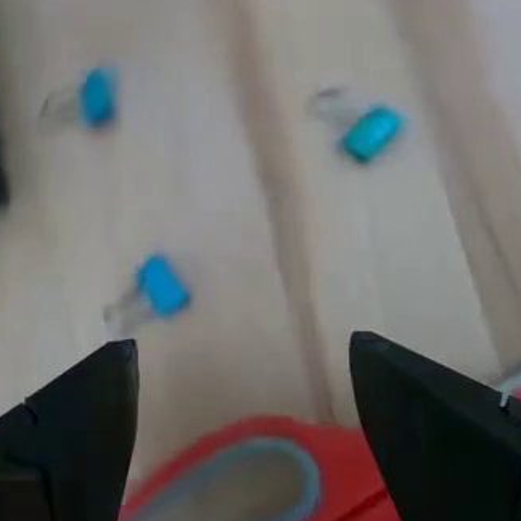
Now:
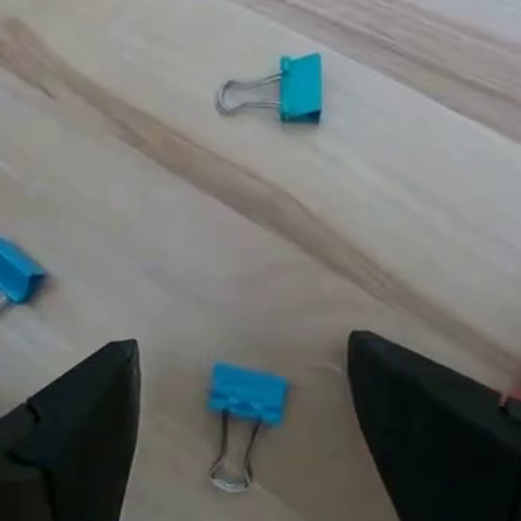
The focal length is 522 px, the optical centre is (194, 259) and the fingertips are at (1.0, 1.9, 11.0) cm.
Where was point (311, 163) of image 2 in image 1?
[334, 187]
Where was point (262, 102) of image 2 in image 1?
[343, 122]
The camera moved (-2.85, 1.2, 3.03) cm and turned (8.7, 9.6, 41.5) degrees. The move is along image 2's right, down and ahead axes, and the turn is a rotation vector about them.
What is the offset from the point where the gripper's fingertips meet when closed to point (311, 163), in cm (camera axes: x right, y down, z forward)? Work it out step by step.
Match in image 1: (334, 187)
Lens distortion: small
Corrected for the turn = (334, 187) rotated by (-8.7, -9.6, -41.5) degrees = (197, 219)
Disparity in x = 197 − 311 = -114 px
Pixels from centre = 197 − 194 = 3 px
Depth = (focal length × move right − pixels from centre × move ahead) / disparity = (522 × (-2.85) − 3 × 3.03) / (-114) = (-1487.7 − 9.09) / (-114) = -1496.79 / (-114) = 13.1 cm
Right of the camera = (x − centre x) × depth / focal length = (311 − 194) × 13.1 / 522 = 2.9 cm
Down from the camera = (y − centre y) × depth / focal length = (163 − 259) × 13.1 / 522 = -2.4 cm
Offset = (right, down, depth) − fingertips = (2.9, -2.4, 13.1) − (1.0, 1.9, 11.0) = (1.9, -4.3, 2.1) cm
Between the fingers? no
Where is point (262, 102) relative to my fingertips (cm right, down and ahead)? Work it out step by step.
Match in image 1: (343, 122)
Lens distortion: small
Corrected for the turn = (343, 122) rotated by (-8.7, -9.6, -41.5) degrees = (162, 169)
Disparity in x = 162 − 262 = -100 px
Pixels from centre = 162 − 194 = -32 px
Depth = (focal length × move right − pixels from centre × move ahead) / disparity = (522 × (-2.85) − (-32) × 3.03) / (-100) = (-1487.7 − (-96.96)) / (-100) = -1390.74 / (-100) = 13.9 cm
Right of the camera = (x − centre x) × depth / focal length = (262 − 194) × 13.9 / 522 = 1.8 cm
Down from the camera = (y − centre y) × depth / focal length = (102 − 259) × 13.9 / 522 = -4.2 cm
Offset = (right, down, depth) − fingertips = (1.8, -4.2, 13.9) − (1.0, 1.9, 11.0) = (0.8, -6.1, 2.9) cm
Between the fingers? no
